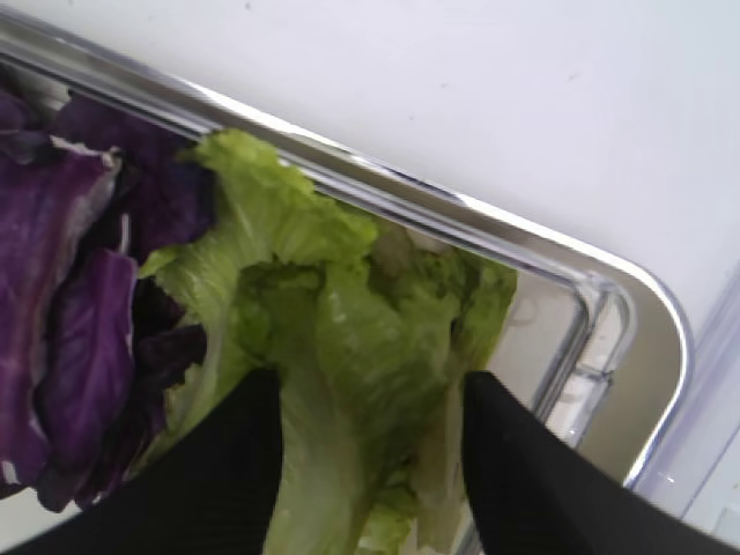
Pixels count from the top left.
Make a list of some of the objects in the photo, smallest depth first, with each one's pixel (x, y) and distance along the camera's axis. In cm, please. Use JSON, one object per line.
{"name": "purple cabbage leaf", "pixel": [23, 137], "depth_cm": 14.0}
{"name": "purple cabbage leaf", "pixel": [168, 201], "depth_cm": 14.5}
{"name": "purple cabbage leaf", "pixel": [84, 389], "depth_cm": 15.3}
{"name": "purple cabbage leaf", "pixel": [154, 311], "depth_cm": 15.5}
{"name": "purple cabbage leaf", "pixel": [163, 359], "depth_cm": 15.6}
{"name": "purple cabbage leaf", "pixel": [141, 420], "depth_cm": 16.3}
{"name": "metal tray", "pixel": [596, 346], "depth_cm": 16.7}

